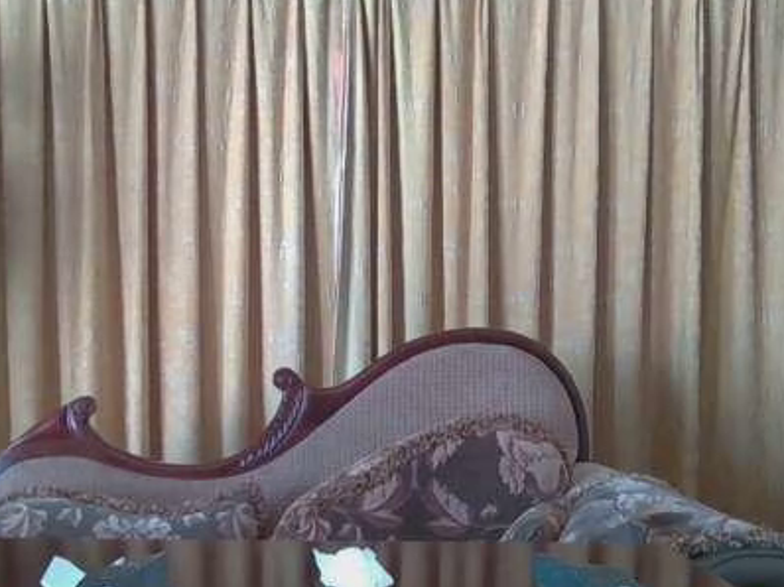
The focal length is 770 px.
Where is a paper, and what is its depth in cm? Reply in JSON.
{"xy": [351, 572], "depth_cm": 71.9}
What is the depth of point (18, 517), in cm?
183.7
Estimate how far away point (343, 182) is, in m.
2.589
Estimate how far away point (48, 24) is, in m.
2.589
